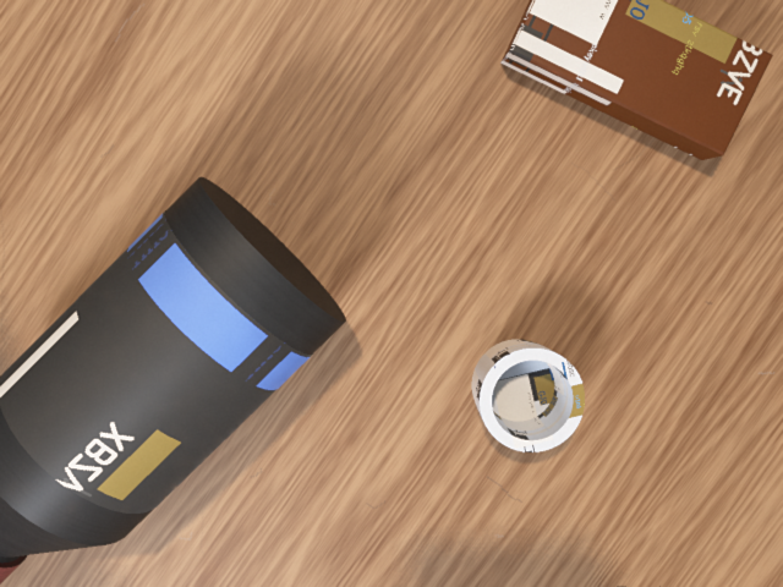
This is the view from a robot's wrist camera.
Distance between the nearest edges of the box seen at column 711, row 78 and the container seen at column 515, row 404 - 8.8cm
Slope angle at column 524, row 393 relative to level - 0°
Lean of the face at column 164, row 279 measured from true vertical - 66°
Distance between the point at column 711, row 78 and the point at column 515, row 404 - 13.5cm
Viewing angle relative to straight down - 5°
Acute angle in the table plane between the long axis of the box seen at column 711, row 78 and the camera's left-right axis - 25°
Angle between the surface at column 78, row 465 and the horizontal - 11°
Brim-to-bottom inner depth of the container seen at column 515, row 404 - 2.3cm
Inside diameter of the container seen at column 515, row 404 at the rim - 2.8cm
